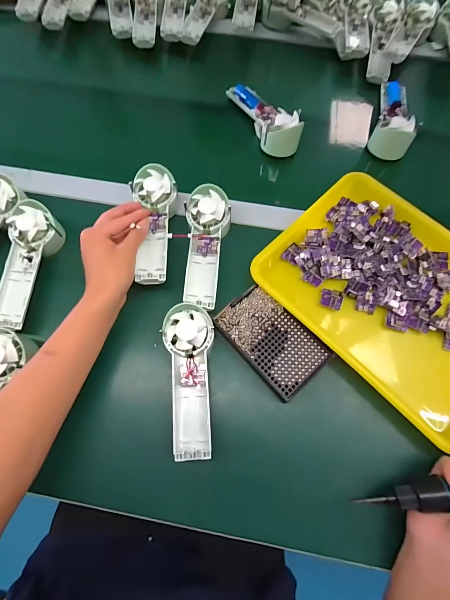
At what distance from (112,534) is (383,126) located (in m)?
0.73

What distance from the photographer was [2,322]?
0.39 meters

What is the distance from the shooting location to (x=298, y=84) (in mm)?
652

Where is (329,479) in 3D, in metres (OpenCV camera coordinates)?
(0.122, 0.210, 0.356)

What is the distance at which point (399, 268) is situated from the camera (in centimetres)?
41.9

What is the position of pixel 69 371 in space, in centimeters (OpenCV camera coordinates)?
(-17.2, 7.9, 33.7)

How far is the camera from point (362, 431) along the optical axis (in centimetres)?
36.4

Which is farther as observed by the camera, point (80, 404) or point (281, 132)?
point (281, 132)

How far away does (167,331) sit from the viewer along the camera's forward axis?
371 millimetres

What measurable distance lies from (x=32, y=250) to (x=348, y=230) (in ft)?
1.48

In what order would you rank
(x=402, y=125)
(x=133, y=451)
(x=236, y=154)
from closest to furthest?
(x=133, y=451) → (x=402, y=125) → (x=236, y=154)

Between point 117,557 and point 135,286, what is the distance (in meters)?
0.36

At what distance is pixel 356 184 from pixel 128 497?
53.5cm

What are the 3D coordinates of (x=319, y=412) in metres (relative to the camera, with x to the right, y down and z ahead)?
(0.116, 0.138, 0.375)

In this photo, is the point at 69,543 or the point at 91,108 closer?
the point at 69,543

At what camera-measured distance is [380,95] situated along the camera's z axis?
543 mm

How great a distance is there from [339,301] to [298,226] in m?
0.12

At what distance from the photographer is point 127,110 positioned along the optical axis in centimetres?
86.8

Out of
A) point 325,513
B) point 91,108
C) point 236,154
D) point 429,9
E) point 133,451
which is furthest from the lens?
point 236,154

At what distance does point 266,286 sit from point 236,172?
0.76 metres

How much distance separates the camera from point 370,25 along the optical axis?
570 mm

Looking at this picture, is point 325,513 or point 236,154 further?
point 236,154

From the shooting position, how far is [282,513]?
359mm
